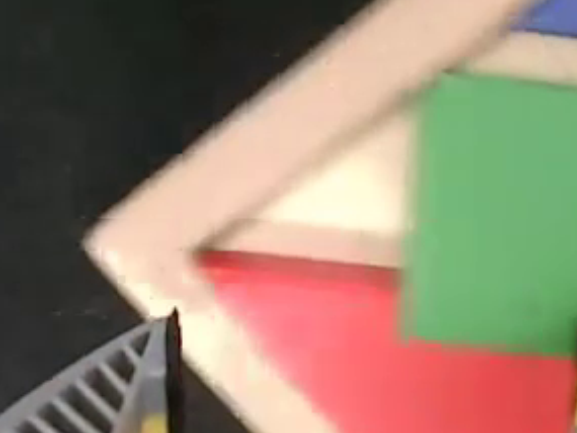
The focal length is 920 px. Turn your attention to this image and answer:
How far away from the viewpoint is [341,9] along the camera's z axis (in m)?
0.119

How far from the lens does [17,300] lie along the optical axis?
0.424ft

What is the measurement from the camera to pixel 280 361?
13.4cm

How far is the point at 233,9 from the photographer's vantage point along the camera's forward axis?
11.9 cm

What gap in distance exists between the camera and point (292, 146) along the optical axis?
12.3 centimetres

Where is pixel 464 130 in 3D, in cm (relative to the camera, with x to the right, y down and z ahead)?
(2.3, -1.1, 12.4)

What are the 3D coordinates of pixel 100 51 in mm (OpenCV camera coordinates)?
(-25, -22, 119)

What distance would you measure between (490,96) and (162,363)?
0.180 feet

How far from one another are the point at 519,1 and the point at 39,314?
0.078 metres

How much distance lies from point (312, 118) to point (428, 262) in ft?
0.086

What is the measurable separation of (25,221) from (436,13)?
0.062 metres

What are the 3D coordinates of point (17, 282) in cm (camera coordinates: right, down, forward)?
(-3.8, 0.9, 12.8)

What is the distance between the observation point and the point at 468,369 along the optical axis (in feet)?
0.443

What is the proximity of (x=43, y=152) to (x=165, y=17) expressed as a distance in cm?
2.5

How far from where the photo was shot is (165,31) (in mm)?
119

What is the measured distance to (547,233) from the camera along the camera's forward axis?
129mm

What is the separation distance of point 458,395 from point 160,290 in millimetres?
46

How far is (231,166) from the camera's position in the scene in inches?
4.89
